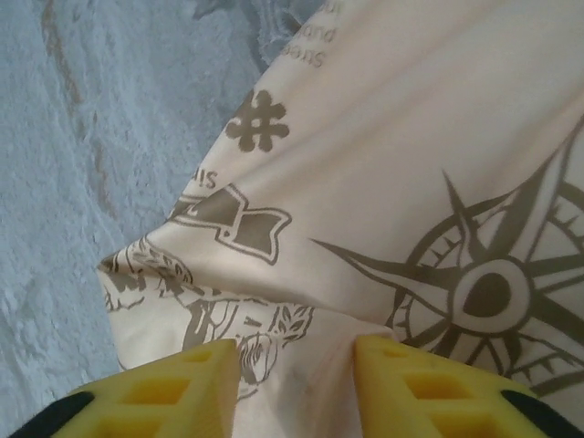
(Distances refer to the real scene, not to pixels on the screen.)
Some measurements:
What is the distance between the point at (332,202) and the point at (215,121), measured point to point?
5.5 cm.
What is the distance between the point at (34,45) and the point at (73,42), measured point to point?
2.5 cm.
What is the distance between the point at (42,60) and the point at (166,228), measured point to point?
10.9 cm.
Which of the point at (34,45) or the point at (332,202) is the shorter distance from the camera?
The point at (332,202).
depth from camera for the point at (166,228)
13.2 cm.
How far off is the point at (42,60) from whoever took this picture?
16.4 cm.
